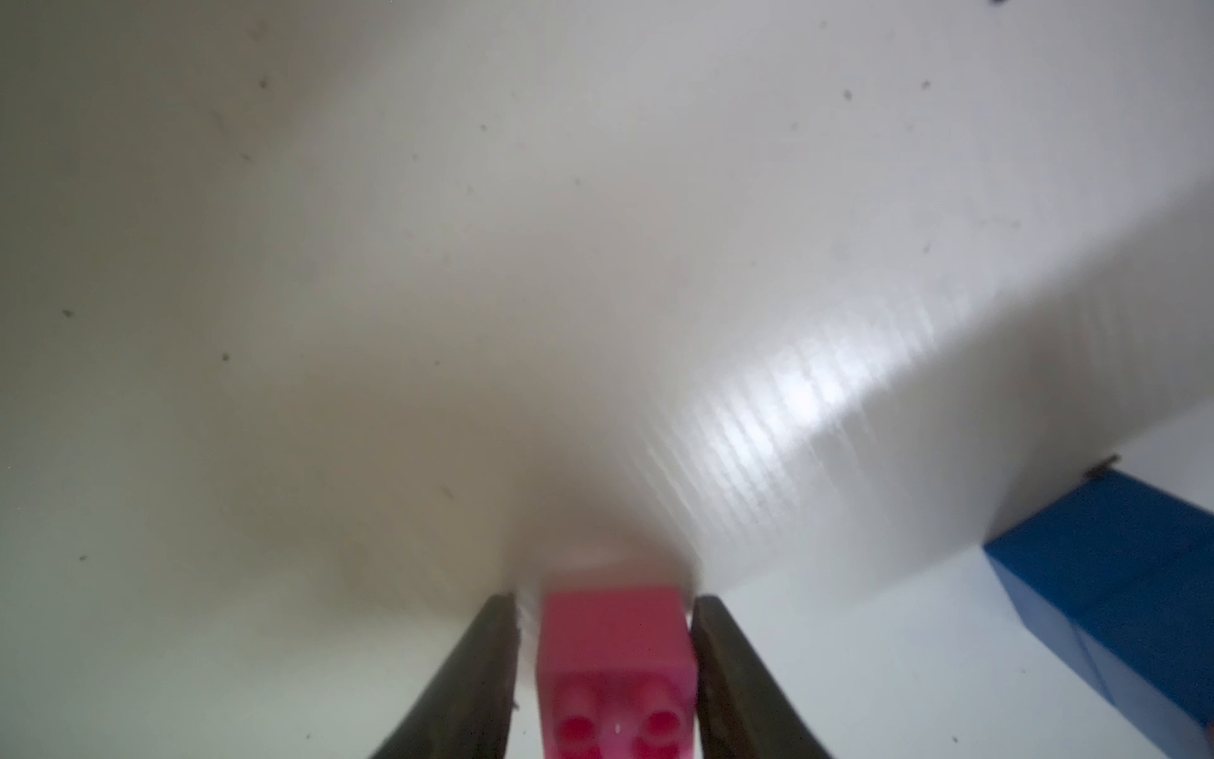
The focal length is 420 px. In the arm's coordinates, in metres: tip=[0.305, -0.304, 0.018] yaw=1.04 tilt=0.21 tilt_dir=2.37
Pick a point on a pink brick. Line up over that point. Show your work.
Pink brick: pixel (613, 656)
Where the gripper would land: (605, 616)
Error right in the image ~ 0.001 m
Error up in the image ~ 0.006 m, after correcting for the viewing angle (in raw pixels, the point is below the landing spot)
Image right, in the arm's axes = (cos(yaw), sin(yaw)) = (cos(1.04), sin(1.04)) = (0.506, 0.862)
Image up, in the arm's axes = (-sin(yaw), cos(yaw)) = (-0.862, 0.506)
Move = error right * image right + error up * image up = 0.001 * (0.506, 0.862) + 0.006 * (-0.862, 0.506) = (-0.005, 0.004) m
Target = tip + move = (0.305, -0.304) + (-0.005, 0.004) = (0.300, -0.300) m
Distance to move = sqrt((-0.005)**2 + 0.004**2) = 0.006 m
Already lined up (within 0.02 m)? 0.006 < 0.02, so yes
